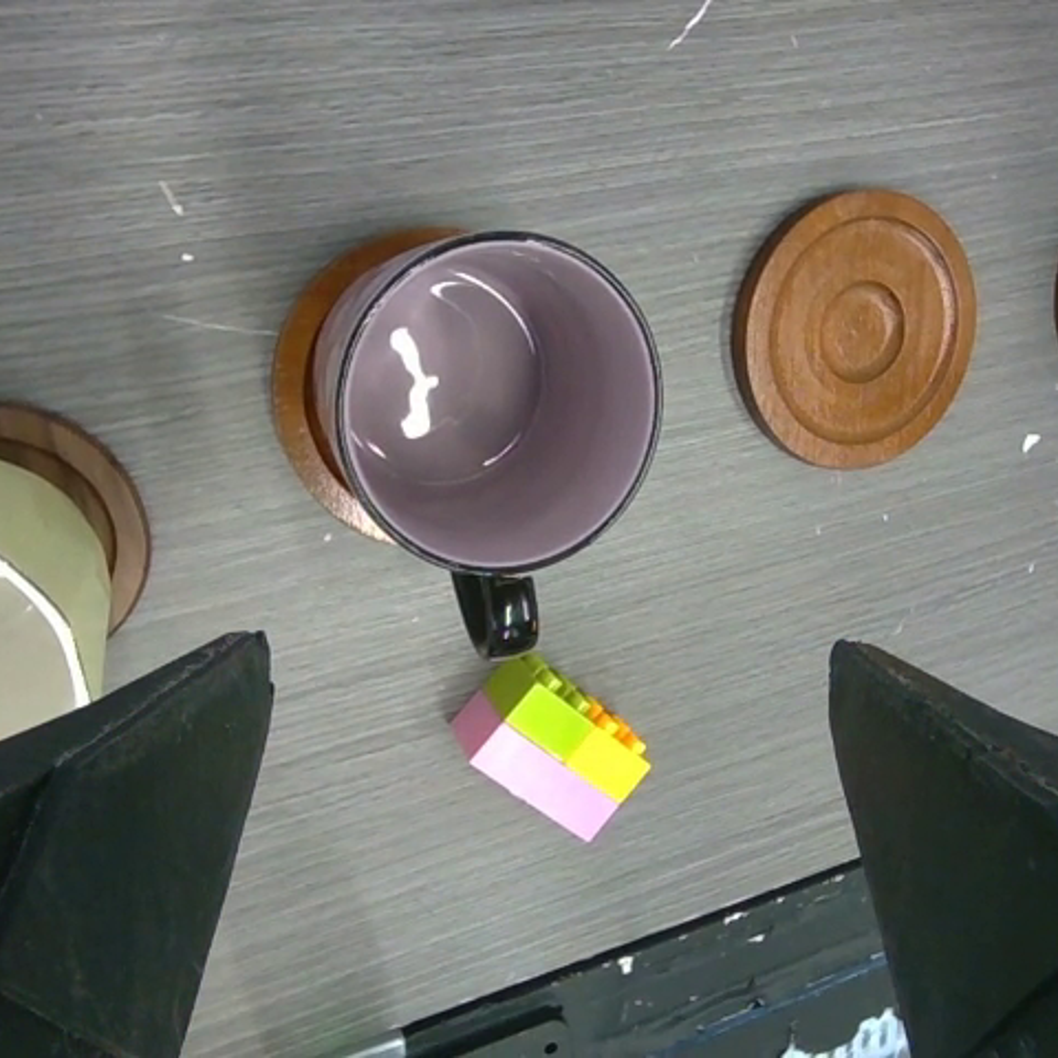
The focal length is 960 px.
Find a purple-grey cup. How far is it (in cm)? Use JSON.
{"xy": [488, 358], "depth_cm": 33.5}
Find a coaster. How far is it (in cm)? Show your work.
Position in the image: (856, 303)
Endpoints: (855, 192), (855, 466)
Span in the image = 466 − 192 = 274 px
Actual span ≈ 10.7 cm
Distance from the camera = focal length × actual span / span in the image = 960 × 10.7 / 274 = 37.5 cm
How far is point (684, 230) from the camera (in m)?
0.35
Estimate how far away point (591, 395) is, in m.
0.29
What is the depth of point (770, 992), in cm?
47.0
